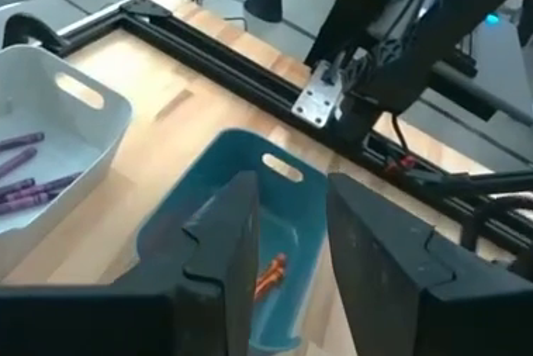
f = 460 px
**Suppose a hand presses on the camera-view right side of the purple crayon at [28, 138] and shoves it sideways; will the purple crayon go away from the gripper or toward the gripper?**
away from the gripper

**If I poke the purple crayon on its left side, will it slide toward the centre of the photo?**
yes

